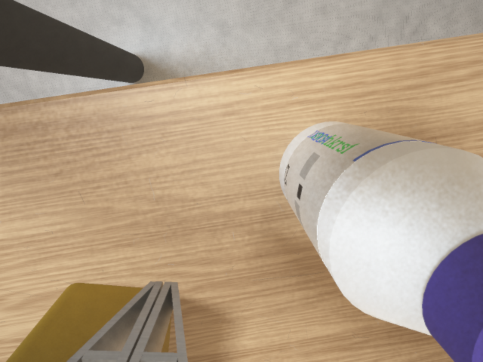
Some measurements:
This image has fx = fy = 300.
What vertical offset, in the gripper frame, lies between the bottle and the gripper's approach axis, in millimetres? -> up 29
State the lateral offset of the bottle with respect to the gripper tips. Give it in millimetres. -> right 58
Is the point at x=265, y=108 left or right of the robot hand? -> right
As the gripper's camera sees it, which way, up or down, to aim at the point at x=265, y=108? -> up
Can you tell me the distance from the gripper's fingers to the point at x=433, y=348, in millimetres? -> 201
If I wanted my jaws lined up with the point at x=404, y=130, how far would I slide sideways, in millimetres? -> right 106
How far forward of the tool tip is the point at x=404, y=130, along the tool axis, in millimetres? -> 87
